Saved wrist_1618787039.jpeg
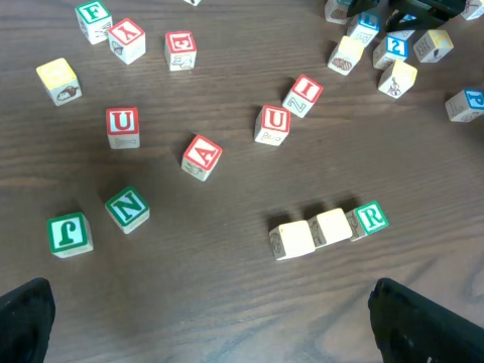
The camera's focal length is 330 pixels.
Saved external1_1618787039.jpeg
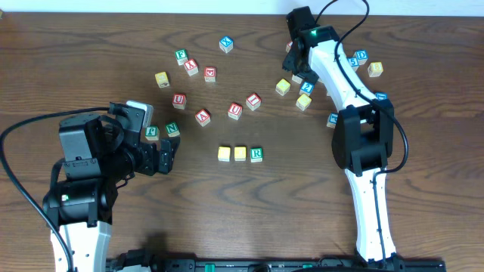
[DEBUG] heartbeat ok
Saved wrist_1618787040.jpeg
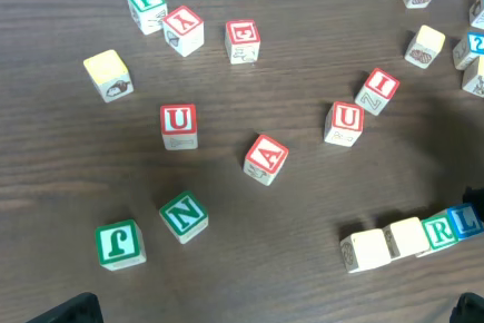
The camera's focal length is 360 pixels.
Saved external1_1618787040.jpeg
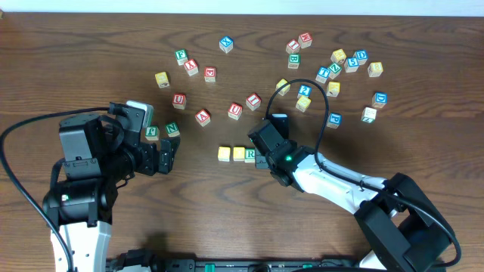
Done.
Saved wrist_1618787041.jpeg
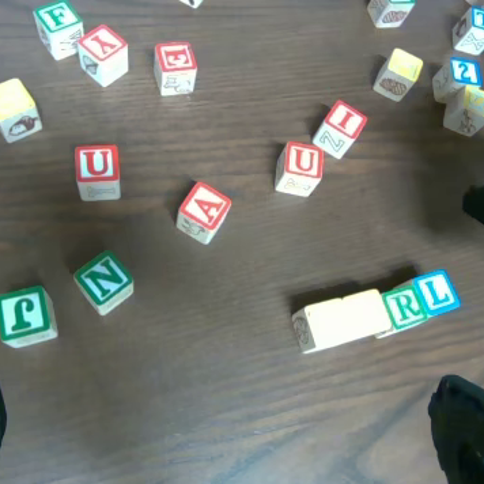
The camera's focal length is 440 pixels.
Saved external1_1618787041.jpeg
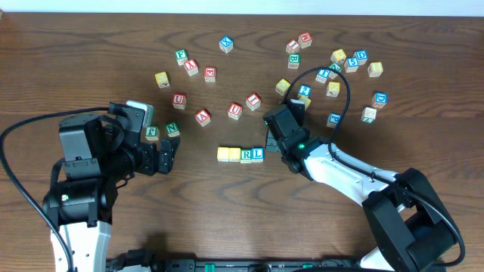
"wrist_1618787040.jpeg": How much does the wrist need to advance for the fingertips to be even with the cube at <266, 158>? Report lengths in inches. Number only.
8.8

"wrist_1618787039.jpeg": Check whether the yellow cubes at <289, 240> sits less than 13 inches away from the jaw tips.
yep

